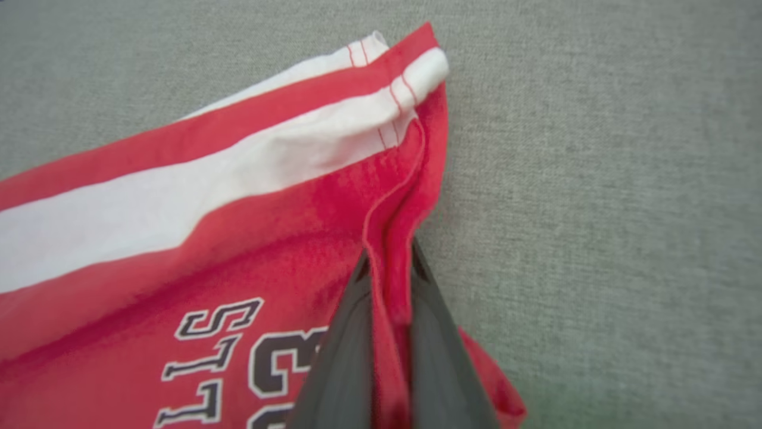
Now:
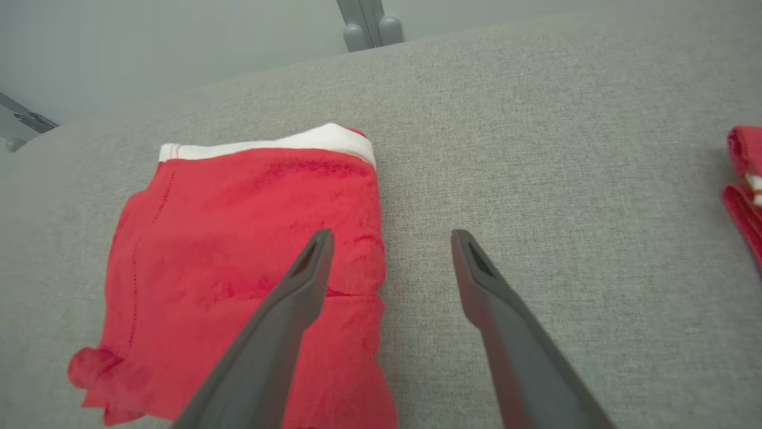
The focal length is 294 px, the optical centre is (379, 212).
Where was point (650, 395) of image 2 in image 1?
out of view
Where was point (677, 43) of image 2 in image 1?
out of view
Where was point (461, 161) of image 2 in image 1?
[603, 239]
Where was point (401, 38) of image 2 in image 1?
out of view
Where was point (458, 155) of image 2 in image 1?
[598, 224]
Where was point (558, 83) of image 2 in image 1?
out of view
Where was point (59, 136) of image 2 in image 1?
out of view
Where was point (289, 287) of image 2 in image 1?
on the gripper
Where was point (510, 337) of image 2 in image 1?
on the gripper
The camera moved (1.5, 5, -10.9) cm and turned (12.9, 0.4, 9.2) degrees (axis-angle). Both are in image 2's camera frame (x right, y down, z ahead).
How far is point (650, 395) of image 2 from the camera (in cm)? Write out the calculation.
In image 1: out of view, so can't triangulate
Estimated depth: about 12.2 cm
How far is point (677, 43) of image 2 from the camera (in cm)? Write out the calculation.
In image 1: out of view, so can't triangulate
Estimated depth: about 20.2 cm
